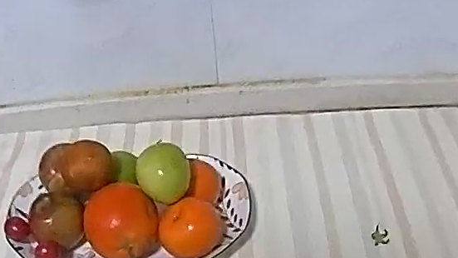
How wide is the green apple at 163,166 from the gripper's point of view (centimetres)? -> I'd say 5.2 cm.
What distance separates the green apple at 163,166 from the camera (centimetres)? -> The depth is 50.3 cm.
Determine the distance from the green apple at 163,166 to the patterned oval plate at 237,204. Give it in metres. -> About 0.106 m.
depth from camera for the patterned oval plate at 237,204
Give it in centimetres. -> Depth: 55.9 cm.
